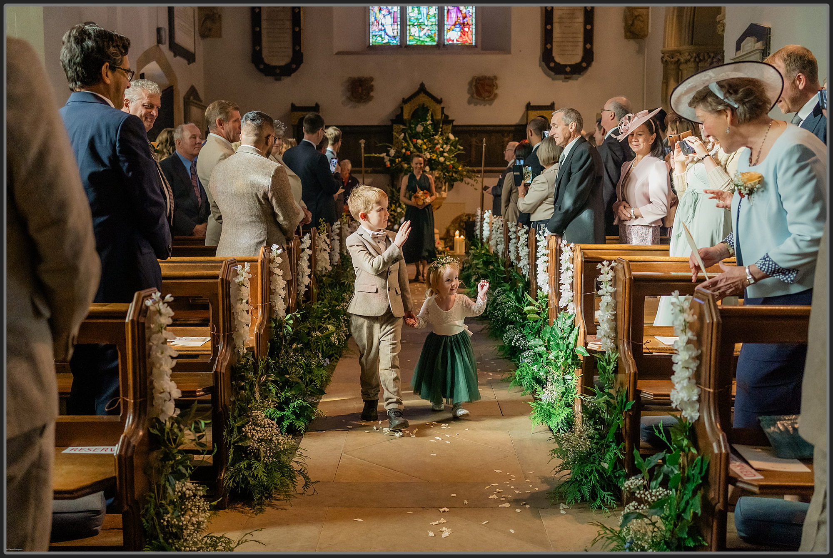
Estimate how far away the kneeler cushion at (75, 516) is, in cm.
249.8
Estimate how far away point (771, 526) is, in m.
2.549
